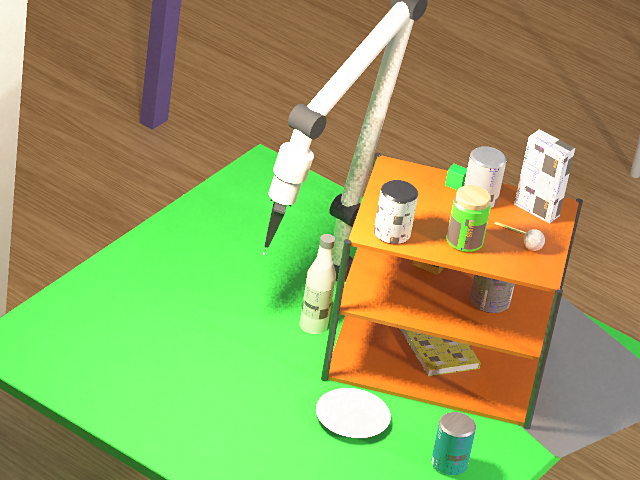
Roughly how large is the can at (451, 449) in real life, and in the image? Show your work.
True size ≈ 12.4 cm
Opposite edges: (447, 474), (459, 413)
Size in the image = sqrt((459 - 447)^2 + (474 - 413)^2) = 62 px
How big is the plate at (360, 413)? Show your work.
True size ≈ 15.0 cm
Opposite edges: (316, 413), (389, 413)
Size in the image = 389 - 316 = 73 px
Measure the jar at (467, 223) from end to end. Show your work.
True size ≈ 13.1 cm
Opposite edges: (462, 251), (475, 186)
Size in the image = sqrt((475 - 462)^2 + (251 - 186)^2) = 66 px
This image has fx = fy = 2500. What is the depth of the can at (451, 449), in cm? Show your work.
Distance = focal length * true size / size in the image = 2500 * 12.4 / 62 = 500.0 cm
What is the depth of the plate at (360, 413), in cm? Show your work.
Distance = focal length * true size / size in the image = 2500 * 15.0 / 73 = 513.7 cm
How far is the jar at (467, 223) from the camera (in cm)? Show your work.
Distance = focal length * true size / size in the image = 2500 * 13.1 / 66 = 496.2 cm
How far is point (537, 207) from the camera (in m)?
5.083
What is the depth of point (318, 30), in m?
7.394
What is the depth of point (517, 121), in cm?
714.0
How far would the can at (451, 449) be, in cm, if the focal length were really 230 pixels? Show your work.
Distance = focal length * true size / size in the image = 230 * 12.4 / 62 = 46.0 cm
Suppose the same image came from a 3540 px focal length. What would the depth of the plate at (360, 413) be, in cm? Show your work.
Distance = focal length * true size / size in the image = 3540 * 15.0 / 73 = 727.4 cm
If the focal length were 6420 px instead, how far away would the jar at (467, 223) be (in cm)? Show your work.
Distance = focal length * true size / size in the image = 6420 * 13.1 / 66 = 1274.3 cm
